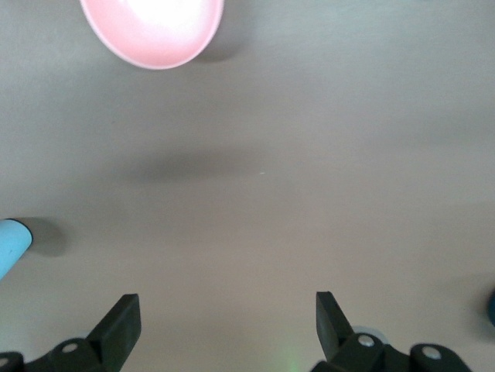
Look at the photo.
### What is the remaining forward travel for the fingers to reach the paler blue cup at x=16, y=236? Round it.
27 cm

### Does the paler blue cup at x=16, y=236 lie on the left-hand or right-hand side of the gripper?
Left

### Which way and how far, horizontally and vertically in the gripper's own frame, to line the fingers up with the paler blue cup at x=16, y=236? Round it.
Left: 33 cm and down: 4 cm

